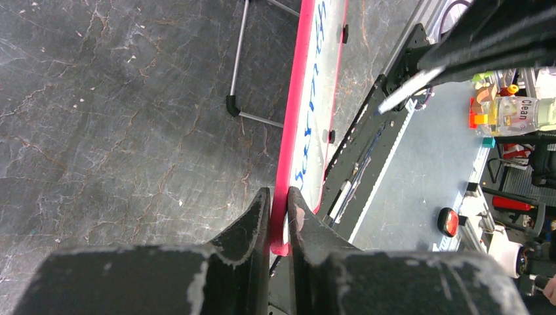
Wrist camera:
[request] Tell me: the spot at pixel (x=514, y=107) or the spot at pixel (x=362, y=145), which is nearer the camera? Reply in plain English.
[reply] The spot at pixel (x=514, y=107) and the spot at pixel (x=362, y=145) differ in depth, and the closer of them is the spot at pixel (x=362, y=145).
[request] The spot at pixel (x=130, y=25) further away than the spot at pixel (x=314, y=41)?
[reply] yep
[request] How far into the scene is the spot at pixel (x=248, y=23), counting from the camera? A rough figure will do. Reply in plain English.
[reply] From the viewpoint of this photo, the spot at pixel (x=248, y=23) is 34 centimetres away.
